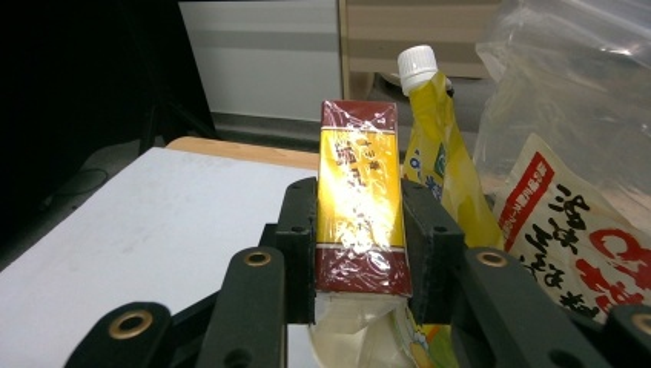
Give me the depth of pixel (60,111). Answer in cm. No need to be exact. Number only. 123
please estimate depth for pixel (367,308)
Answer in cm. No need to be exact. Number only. 9
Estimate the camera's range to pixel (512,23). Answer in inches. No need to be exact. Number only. 6
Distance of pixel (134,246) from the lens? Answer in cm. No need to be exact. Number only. 37
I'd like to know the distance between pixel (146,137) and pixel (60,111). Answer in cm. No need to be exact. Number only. 30
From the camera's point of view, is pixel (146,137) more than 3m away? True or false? False
